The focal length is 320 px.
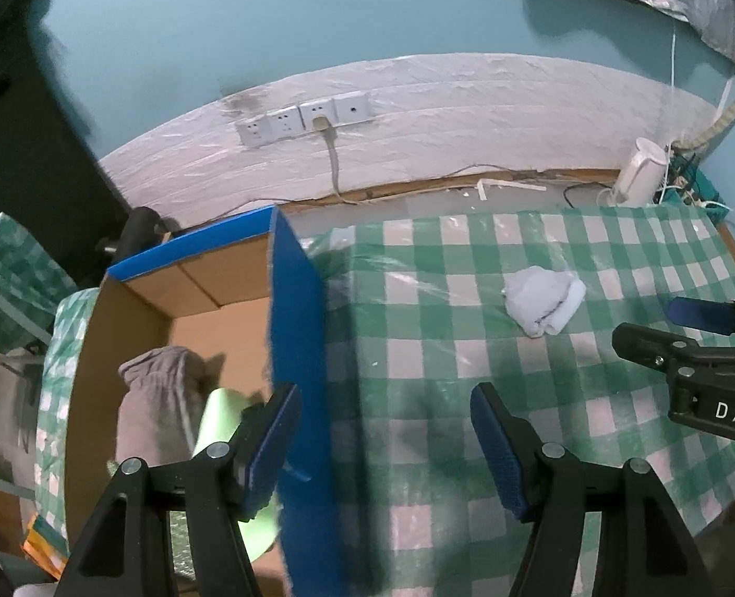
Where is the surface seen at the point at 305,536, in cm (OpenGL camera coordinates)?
(-3.5, -12.6, -13.3)

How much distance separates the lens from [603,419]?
213 mm

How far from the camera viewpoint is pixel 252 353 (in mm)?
296

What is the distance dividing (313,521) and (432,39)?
2.629 ft

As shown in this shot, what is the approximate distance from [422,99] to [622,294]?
0.628m

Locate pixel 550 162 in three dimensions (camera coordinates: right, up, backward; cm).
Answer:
(55.1, 41.9, -79.4)

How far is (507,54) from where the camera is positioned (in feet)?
1.733

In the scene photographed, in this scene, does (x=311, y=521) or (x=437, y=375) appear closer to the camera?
(x=311, y=521)

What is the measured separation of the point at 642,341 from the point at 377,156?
80.6cm

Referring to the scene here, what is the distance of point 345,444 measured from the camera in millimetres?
230

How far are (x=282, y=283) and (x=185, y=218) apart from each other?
923mm

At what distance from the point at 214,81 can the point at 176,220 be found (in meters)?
0.507

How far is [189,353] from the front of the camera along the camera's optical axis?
0.254m

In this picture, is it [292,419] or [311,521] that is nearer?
[292,419]

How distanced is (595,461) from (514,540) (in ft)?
0.320

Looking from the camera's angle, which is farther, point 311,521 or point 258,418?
point 311,521

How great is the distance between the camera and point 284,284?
0.207 metres

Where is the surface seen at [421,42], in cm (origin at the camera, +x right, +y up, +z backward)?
(10.9, 56.0, -52.4)

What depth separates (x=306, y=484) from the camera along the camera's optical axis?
0.159 meters

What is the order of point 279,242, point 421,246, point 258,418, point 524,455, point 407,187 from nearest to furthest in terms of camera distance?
point 524,455
point 258,418
point 279,242
point 421,246
point 407,187

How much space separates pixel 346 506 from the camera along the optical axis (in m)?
0.203

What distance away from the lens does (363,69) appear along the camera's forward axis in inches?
22.96

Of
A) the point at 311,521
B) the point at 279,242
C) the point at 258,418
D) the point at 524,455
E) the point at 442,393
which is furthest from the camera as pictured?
the point at 442,393
